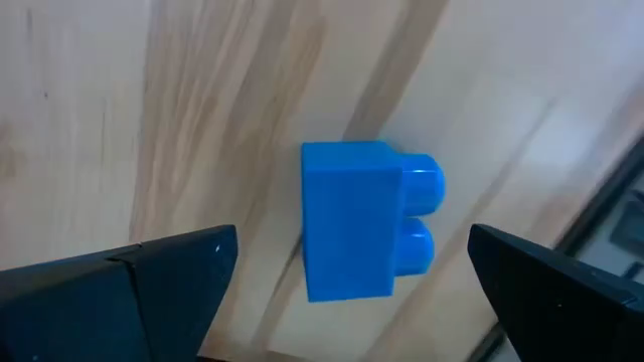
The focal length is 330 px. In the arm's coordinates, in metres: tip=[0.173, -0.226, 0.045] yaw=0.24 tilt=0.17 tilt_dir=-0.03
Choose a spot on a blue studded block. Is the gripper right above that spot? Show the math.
Blue studded block: at (351, 217)
Where the gripper would land: (343, 214)
Error right in the image ≈ 0.004 m
Error up in the image ≈ -0.002 m
Image right, in the arm's axes = (cos(yaw), sin(yaw)) = (cos(0.24), sin(0.24)) = (0.971, 0.238)
Image up, in the arm's axes = (-sin(yaw), cos(yaw)) = (-0.238, 0.971)
Move = error right * image right + error up * image up = 0.004 * (0.971, 0.238) + (-0.002) * (-0.238, 0.971) = (0.004, -0.001) m
Target = tip + move = (0.173, -0.226) + (0.004, -0.001) = (0.177, -0.227) m
Distance to move = sqrt(0.004^2 + (-0.001)^2) = 0.004 m
Lined up (within 0.02 m)? 0.004 < 0.02, so yes
